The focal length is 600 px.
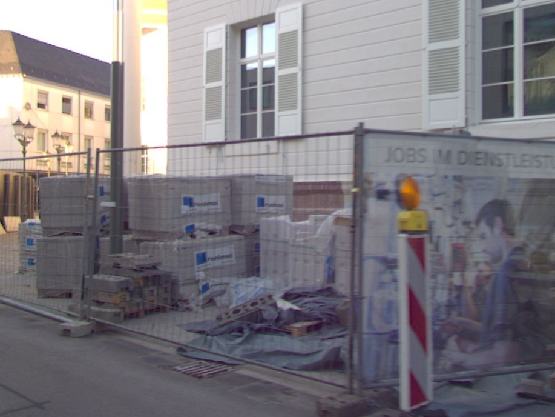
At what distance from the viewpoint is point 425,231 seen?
4.46 m

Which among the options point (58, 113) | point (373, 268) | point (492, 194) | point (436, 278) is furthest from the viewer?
point (58, 113)

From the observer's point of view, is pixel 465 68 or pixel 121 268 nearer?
pixel 121 268

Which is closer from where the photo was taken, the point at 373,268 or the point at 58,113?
the point at 373,268

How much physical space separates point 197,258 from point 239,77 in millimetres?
6932

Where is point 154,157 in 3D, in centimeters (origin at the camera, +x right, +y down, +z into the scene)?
(-900, -359, 4354)

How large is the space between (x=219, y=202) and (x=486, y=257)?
4621 mm

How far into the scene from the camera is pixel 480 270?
453 cm

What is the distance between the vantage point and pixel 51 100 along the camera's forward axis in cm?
5440

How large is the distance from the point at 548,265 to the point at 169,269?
4532mm

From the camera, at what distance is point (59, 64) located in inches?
2392

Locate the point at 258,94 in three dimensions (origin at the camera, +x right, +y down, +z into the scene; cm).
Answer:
(-43, -248, 1343)

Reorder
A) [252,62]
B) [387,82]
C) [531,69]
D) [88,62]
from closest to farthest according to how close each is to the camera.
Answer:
[531,69] < [387,82] < [252,62] < [88,62]

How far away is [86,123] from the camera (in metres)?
59.2

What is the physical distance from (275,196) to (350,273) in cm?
233

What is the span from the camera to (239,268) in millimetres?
8621

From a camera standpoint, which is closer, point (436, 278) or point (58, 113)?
point (436, 278)

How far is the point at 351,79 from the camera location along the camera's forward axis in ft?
37.9

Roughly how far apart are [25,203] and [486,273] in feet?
89.3

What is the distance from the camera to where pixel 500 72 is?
32.9ft

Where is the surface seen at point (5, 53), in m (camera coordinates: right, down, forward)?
(-25.59, -14.13, 54.86)

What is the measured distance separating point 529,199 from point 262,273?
4975 mm

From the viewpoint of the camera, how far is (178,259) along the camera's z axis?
7.68 metres
